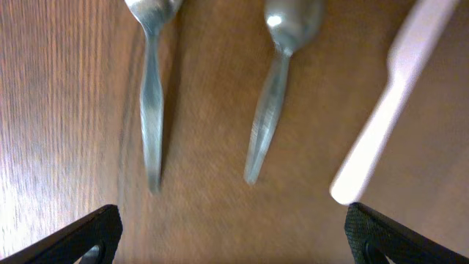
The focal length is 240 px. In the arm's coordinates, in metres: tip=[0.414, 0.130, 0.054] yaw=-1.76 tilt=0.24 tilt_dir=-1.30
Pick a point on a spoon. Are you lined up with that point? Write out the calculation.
Spoon: pixel (292, 15)
Spot straight below the gripper: (211, 150)
Gap right in the image: about 0.048 m
Gap up in the image: about 0.080 m
Image right, in the arm's axes = (cos(yaw), sin(yaw)) = (cos(-1.76), sin(-1.76)) = (-0.188, -0.982)
Image up, in the arm's axes = (-sin(yaw), cos(yaw)) = (0.982, -0.188)
Move = gap right * image right + gap up * image up = 0.048 * (-0.188, -0.982) + 0.080 * (0.982, -0.188) = (0.070, -0.062) m
New position = tip + move = (0.414, 0.130) + (0.070, -0.062) = (0.484, 0.068) m
Length of the move = sqrt(0.070^2 + (-0.062)^2) = 0.094 m
Lined up (within 0.02 m)? 0.094 >= 0.02, so no
